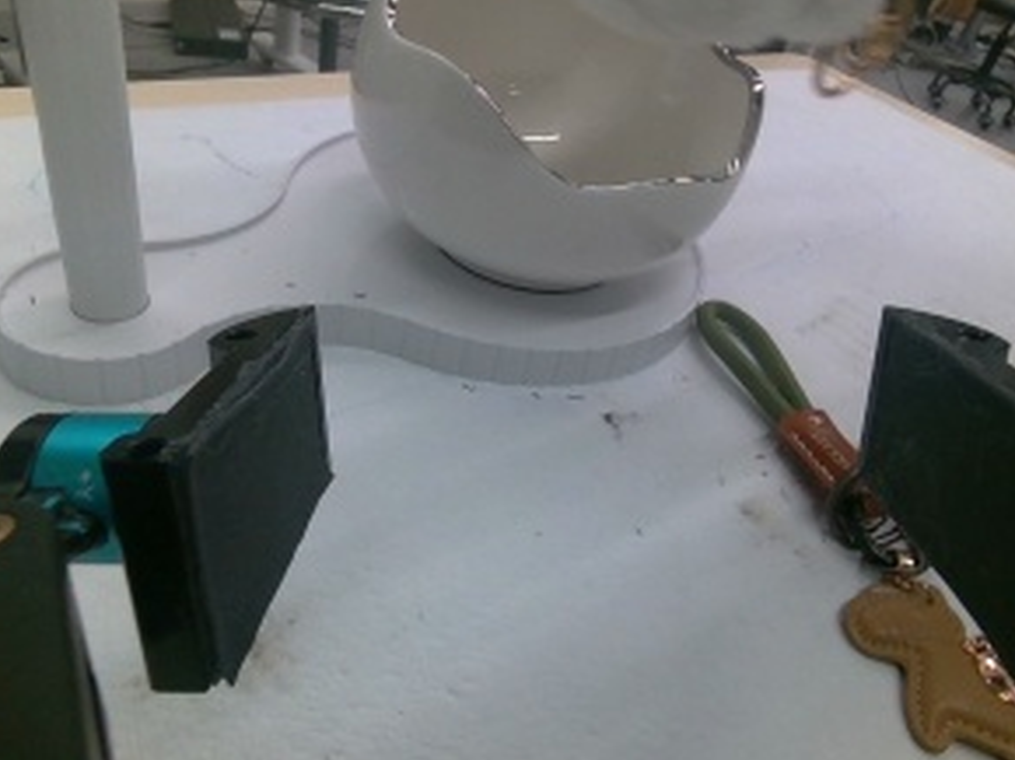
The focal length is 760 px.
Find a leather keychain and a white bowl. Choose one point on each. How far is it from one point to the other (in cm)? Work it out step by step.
Leather keychain: at (967, 705), depth: about 18.4 cm
White bowl: at (558, 134), depth: about 30.3 cm
Difference across the image: about 19.7 cm
Depth difference = 30.3 - 18.4 = 11.9 cm
Straight-line distance = sqrt(difference across the image^2 + depth difference^2) = sqrt(19.7^2 + 11.9^2) = 23.0 cm
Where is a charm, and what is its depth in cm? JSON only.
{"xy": [901, 625], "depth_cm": 19.9}
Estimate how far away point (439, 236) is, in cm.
24.4
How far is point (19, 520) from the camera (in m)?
0.063
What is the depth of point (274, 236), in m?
0.263
